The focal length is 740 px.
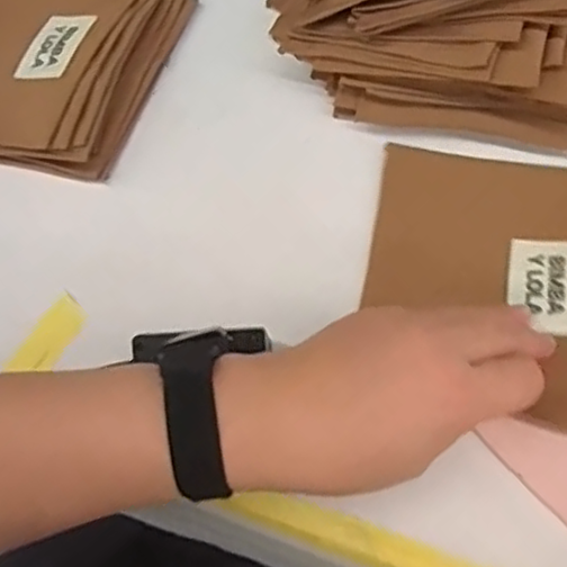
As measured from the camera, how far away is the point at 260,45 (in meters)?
0.512

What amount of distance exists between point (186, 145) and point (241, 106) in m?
0.047

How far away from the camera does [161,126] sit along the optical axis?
0.494m

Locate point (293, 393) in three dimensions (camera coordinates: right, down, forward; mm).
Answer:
(5, 45, 323)

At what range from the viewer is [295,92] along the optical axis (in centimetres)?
49.4

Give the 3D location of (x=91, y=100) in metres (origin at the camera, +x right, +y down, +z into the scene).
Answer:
(-0.125, -0.120, 0.480)

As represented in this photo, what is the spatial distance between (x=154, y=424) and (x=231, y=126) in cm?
23.4

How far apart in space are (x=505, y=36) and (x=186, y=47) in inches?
9.13

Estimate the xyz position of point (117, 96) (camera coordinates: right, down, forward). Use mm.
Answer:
(-110, -126, 490)

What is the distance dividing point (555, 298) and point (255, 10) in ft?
0.979

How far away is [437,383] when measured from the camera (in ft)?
1.048

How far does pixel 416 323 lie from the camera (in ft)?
1.107

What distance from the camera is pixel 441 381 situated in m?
0.320

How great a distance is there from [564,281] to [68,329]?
0.280 meters

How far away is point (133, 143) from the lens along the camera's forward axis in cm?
48.7

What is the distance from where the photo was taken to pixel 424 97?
17.41 inches

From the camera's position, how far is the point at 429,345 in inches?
12.92
